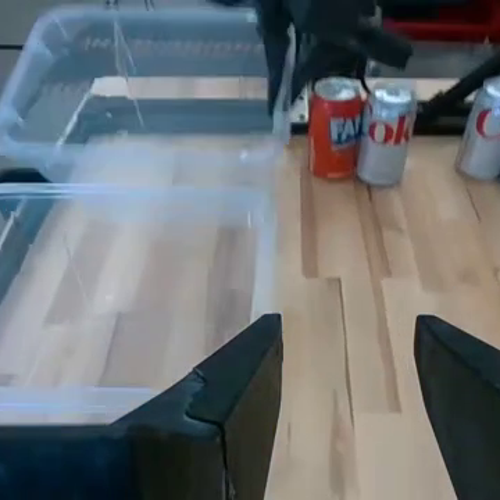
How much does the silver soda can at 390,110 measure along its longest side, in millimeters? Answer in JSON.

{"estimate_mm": 128}

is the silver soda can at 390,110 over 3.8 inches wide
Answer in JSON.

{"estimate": false}

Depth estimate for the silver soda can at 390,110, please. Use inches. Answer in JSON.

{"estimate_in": 20.9}

